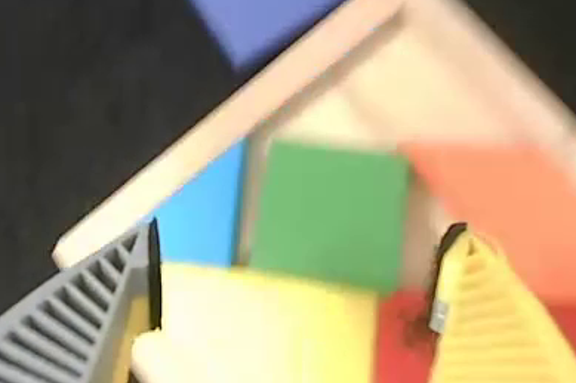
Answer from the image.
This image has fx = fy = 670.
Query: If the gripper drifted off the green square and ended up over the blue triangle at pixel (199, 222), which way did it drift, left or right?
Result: left
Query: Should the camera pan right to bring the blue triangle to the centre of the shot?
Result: no
